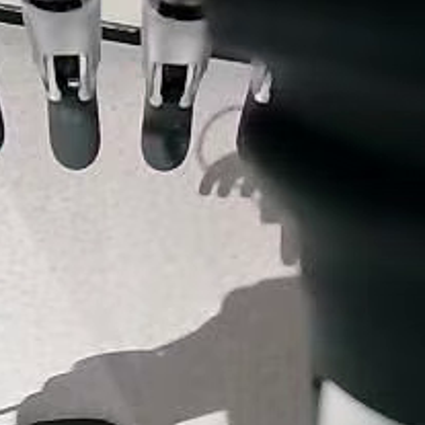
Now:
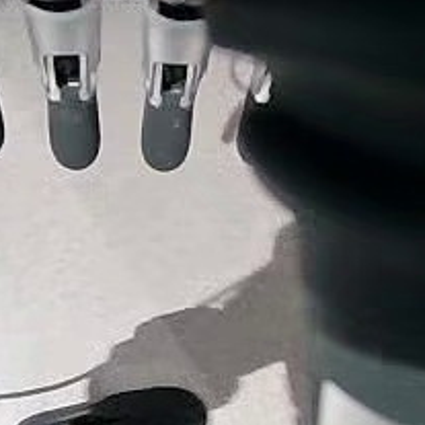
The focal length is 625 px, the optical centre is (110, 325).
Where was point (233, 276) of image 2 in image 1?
[172, 316]
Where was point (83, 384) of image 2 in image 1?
[11, 414]
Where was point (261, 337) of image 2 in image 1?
[194, 378]
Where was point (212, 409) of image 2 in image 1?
out of view
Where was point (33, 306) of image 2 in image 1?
out of view
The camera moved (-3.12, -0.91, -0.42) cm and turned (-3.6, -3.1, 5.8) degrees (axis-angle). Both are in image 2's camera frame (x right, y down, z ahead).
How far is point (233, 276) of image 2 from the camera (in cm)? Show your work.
Match in image 1: (172, 316)
Lens distortion: small
Corrected for the turn = (172, 316) rotated by (3.6, 3.1, -5.8) degrees = (203, 268)
Shift in x = 203 - 233 = -30 px
Pixels from centre = 203 - 110 = 93 px
Depth = (focal length · move right - pixels from centre · move ahead) / shift = (625 · (-3.12) - 93 · (-0.42)) / (-30) = (-1950 - (-39.06)) / (-30) = -1910.94 / (-30) = 63.7 cm
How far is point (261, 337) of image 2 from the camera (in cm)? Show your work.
Match in image 1: (194, 378)
Lens distortion: small
Corrected for the turn = (194, 378) rotated by (3.6, 3.1, -5.8) degrees = (231, 328)
Shift in x = 231 - 261 = -30 px
Pixels from centre = 231 - 110 = 121 px
Depth = (focal length · move right - pixels from centre · move ahead) / shift = (625 · (-3.12) - 121 · (-0.42)) / (-30) = (-1950 - (-50.82)) / (-30) = -1899.18 / (-30) = 63.3 cm
